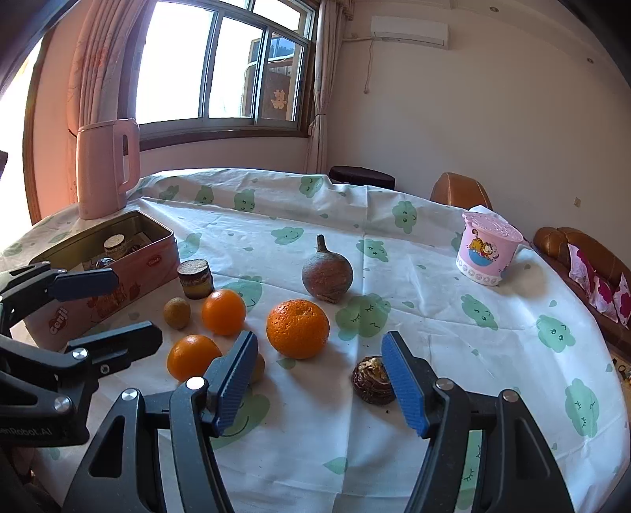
Question: Looking at this photo, is the point at (491, 148) farther from the camera than the point at (204, 293)? Return a boolean.
Answer: true

Question: For this photo, is the point at (486, 319) or the point at (364, 163) closer to the camera?
Answer: the point at (486, 319)

Question: Given the point at (135, 173) and the point at (416, 179), return the one closer to the camera.
Answer: the point at (135, 173)

Question: Are the camera and the point at (303, 359) separated by more than 31 centimetres? Return a boolean.
Answer: false

Question: Based on this photo, what's the distance between the point at (416, 179) and the point at (135, 173)? A rough figure will do.
Answer: 235 centimetres

